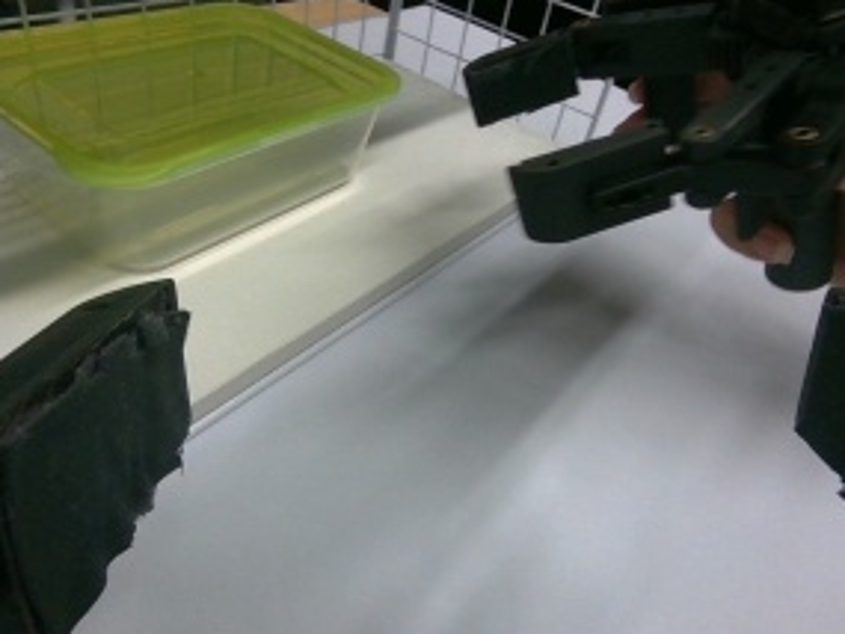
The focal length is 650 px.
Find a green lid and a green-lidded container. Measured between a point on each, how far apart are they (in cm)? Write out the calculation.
Green lid: at (152, 93), depth: about 29.2 cm
Green-lidded container: at (203, 146), depth: about 20.7 cm
Offset in the image plane: about 6.8 cm
Depth offset = 29.2 - 20.7 = 8.5 cm
Total distance = sqrt(offset in the image plane^2 + depth offset^2) = sqrt(6.8^2 + 8.5^2) = 10.9 cm
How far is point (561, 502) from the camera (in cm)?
20.9
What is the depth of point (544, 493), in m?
0.210
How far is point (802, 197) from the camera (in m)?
0.150
